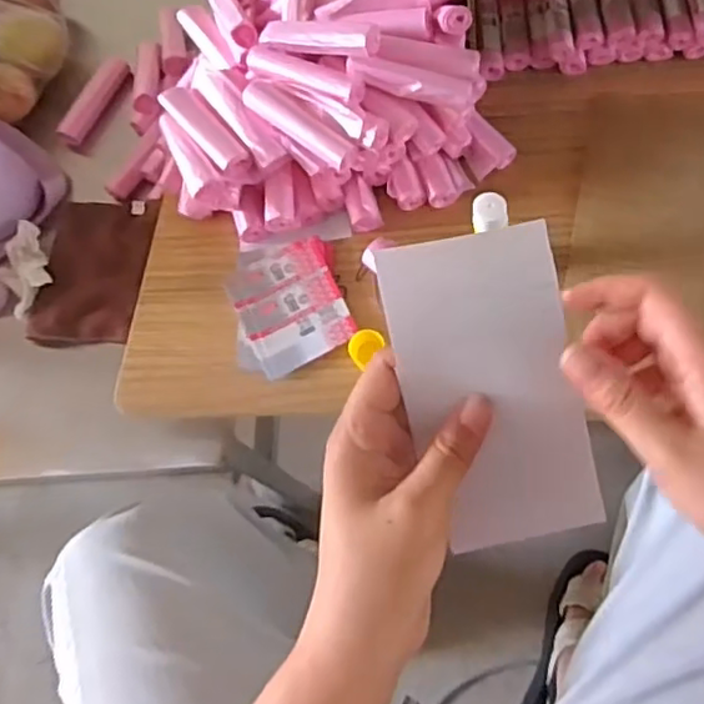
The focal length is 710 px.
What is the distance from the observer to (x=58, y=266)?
31.46 inches

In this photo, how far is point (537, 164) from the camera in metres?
0.684

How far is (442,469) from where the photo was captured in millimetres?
324

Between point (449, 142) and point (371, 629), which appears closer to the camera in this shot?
point (371, 629)

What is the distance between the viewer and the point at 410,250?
0.305 metres

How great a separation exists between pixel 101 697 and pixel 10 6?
72.3cm

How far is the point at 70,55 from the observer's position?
0.912m

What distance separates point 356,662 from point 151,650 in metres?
0.326

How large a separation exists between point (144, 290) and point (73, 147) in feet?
0.887

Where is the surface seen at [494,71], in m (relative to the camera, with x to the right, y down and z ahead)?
(0.152, -0.299, 0.706)

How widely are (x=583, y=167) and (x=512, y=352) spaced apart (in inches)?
16.38

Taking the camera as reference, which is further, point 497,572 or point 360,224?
point 497,572

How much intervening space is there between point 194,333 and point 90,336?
13.2 cm

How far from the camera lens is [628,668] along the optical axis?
53.6 centimetres

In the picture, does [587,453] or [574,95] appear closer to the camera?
[587,453]

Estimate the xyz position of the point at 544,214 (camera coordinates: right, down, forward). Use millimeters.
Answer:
(188, -134, 661)

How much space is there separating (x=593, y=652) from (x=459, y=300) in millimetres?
371

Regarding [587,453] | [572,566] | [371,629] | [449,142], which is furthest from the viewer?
[572,566]

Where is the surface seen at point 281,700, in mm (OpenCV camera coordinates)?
(-23, 131, 324)

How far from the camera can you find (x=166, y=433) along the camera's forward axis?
2.526 feet

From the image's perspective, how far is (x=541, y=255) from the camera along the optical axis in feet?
1.002

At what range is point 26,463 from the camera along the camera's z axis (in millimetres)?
780

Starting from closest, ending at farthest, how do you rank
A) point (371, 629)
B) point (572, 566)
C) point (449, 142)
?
point (371, 629) < point (449, 142) < point (572, 566)
